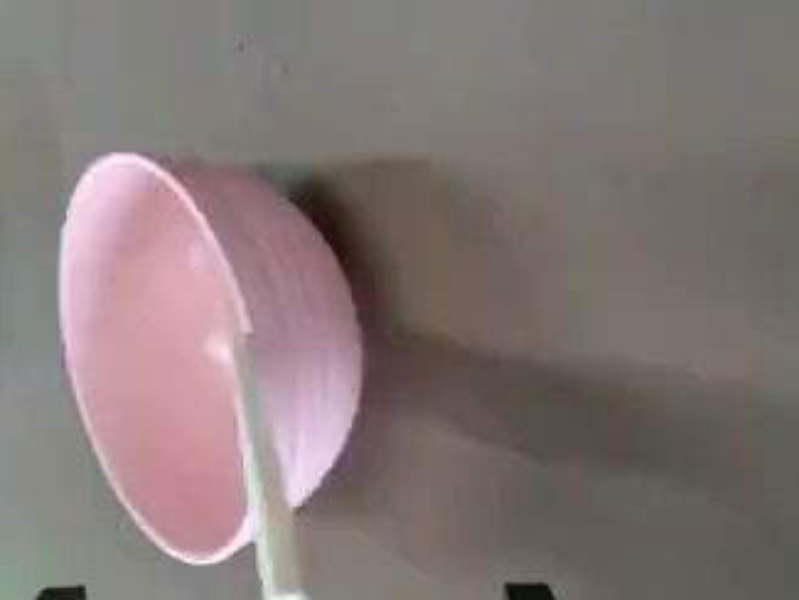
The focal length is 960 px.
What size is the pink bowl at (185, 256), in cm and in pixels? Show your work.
Physical span ≈ 11.0 cm
Opposite edges: (210, 165), (210, 561)
Span in pixels = 561 - 165 = 396 px
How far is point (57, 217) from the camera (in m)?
0.458
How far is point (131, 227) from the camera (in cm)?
30.6
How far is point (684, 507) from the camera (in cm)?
20.9
